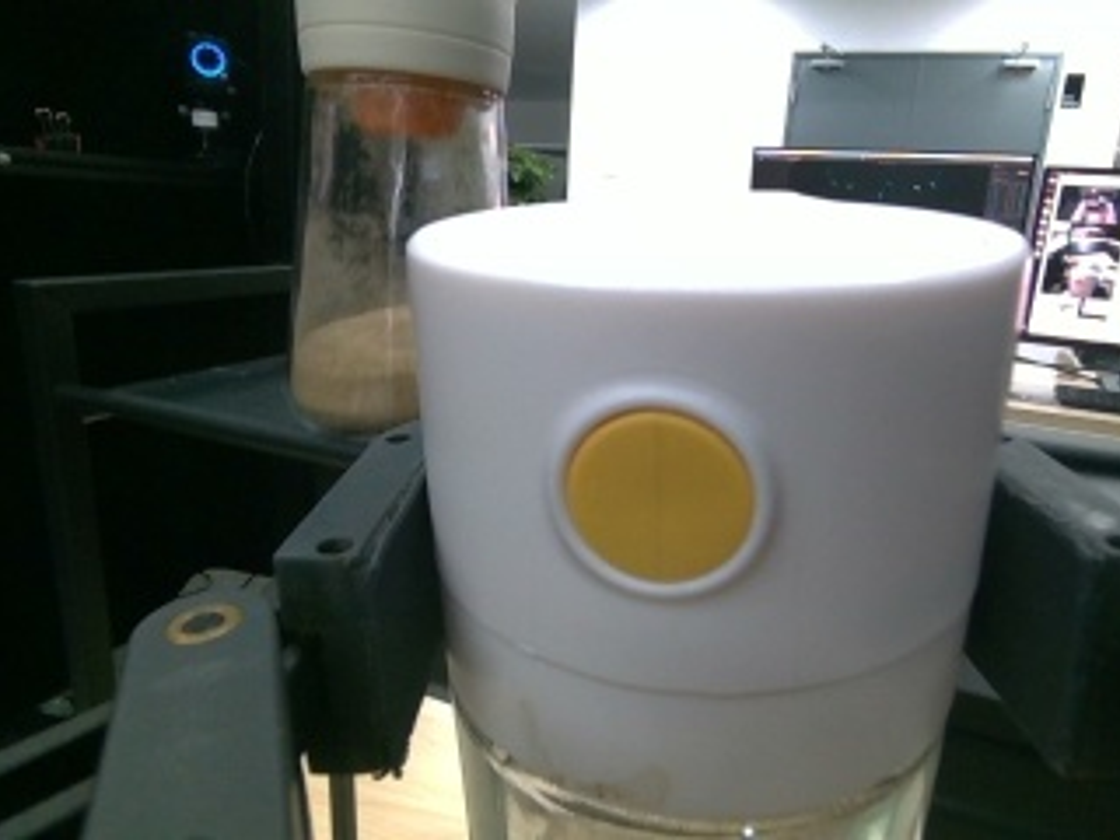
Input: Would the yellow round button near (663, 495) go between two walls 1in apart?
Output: yes
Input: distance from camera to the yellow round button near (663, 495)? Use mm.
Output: About 59mm from the camera.
